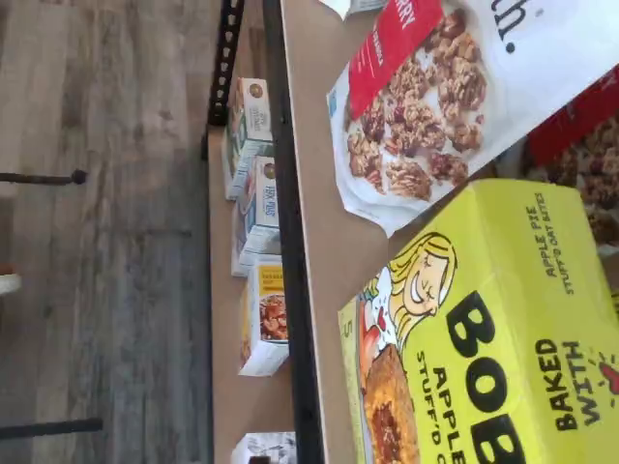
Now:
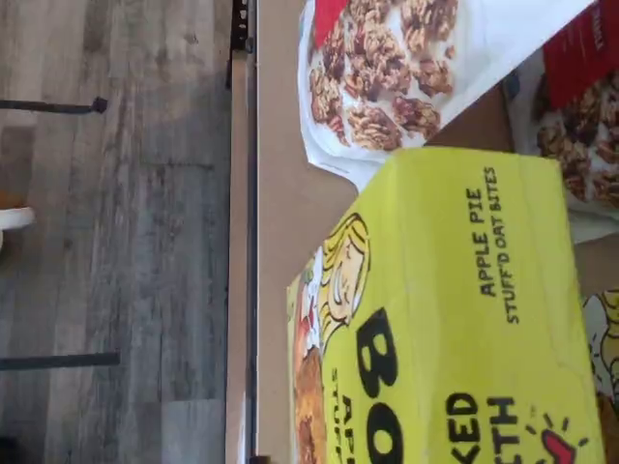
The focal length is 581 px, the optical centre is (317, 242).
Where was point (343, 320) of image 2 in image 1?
[428, 312]
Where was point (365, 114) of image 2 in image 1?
[402, 168]
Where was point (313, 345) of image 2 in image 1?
[388, 344]
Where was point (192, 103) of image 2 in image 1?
[169, 174]
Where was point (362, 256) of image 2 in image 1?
[446, 260]
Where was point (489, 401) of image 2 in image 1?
[564, 344]
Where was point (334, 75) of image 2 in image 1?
[374, 139]
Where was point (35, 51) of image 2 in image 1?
[14, 127]
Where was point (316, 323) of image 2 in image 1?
[390, 325]
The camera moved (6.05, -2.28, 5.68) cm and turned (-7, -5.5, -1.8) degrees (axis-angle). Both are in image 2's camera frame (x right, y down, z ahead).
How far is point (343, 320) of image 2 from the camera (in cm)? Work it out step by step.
In image 1: (428, 312)
Lens distortion: small
Without the rotation = (428, 312) rotated by (7, 5.5, 1.8) degrees = (485, 246)
Disparity in x = 485 - 343 = 142 px
Pixels from centre = 485 - 317 = 168 px
Depth = (focal length * move right - pixels from centre * move ahead) / disparity = (581 * 6.05 - 168 * 5.68) / 142 = (3515.05 - 954.24) / 142 = 2560.81 / 142 = 18.0 cm
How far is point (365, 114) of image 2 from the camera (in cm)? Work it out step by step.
In image 1: (402, 168)
Lens distortion: small
Without the rotation = (402, 168) rotated by (7, 5.5, 1.8) degrees = (466, 96)
Disparity in x = 466 - 365 = 101 px
Pixels from centre = 466 - 317 = 149 px
Depth = (focal length * move right - pixels from centre * move ahead) / disparity = (581 * 6.05 - 149 * 5.68) / 101 = (3515.05 - 846.32) / 101 = 2668.73 / 101 = 26.4 cm
